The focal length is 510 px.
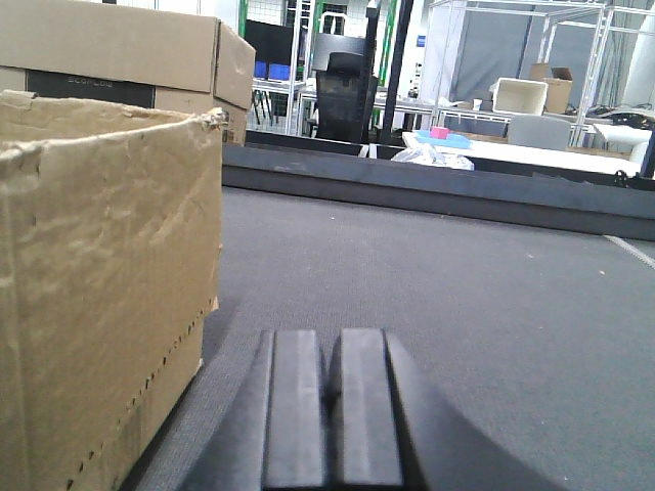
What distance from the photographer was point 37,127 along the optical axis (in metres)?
0.367

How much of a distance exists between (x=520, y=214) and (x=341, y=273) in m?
0.512

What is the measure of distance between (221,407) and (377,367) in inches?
11.81

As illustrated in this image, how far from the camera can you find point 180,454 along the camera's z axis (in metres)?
0.310

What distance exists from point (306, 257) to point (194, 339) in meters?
0.307

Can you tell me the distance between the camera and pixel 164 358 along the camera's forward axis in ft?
0.982

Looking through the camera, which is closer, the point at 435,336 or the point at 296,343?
the point at 296,343

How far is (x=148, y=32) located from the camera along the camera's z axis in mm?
903

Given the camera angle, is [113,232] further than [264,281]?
No

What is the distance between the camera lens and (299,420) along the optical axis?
80mm

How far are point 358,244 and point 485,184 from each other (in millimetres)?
358

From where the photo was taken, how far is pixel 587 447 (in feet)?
1.177

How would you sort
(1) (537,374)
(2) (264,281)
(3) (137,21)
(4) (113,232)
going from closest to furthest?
1. (4) (113,232)
2. (1) (537,374)
3. (2) (264,281)
4. (3) (137,21)

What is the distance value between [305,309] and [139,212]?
0.305 metres

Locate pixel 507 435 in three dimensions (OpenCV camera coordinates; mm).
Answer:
(129, 148, 363)

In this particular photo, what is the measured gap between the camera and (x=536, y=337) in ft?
1.686

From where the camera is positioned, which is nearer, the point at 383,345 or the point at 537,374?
the point at 383,345

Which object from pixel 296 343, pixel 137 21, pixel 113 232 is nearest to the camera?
pixel 296 343

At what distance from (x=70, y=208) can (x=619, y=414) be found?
42.0 cm

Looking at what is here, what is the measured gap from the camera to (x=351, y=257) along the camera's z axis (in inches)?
26.63

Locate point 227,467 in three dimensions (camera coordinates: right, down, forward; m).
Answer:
(-0.014, 0.033, 0.071)

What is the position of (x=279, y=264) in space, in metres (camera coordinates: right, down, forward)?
(-0.059, 0.044, 0.629)

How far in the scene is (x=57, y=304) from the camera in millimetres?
177
